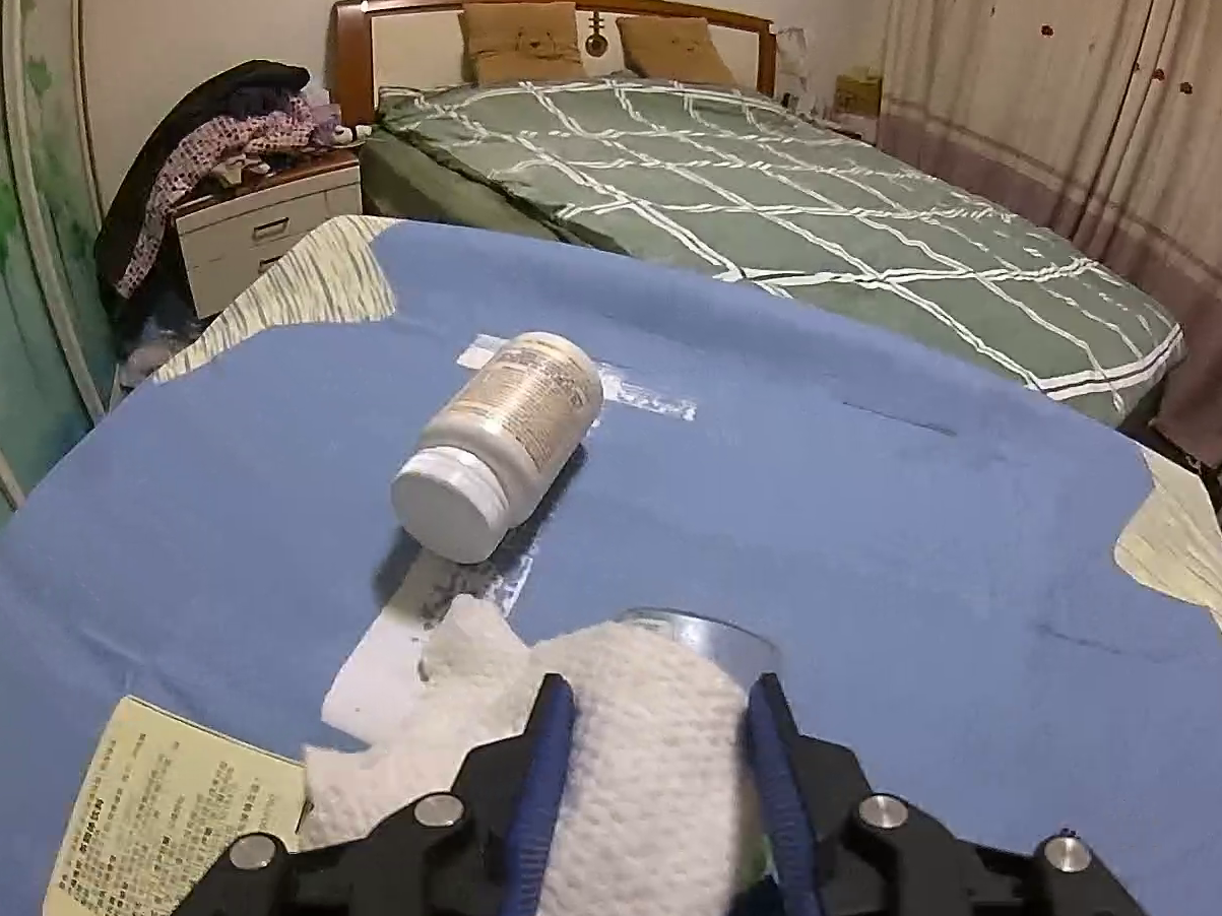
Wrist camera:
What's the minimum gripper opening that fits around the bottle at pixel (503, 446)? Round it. 5cm
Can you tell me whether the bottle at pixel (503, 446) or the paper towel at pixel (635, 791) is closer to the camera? the paper towel
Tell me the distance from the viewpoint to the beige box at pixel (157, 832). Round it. 10cm
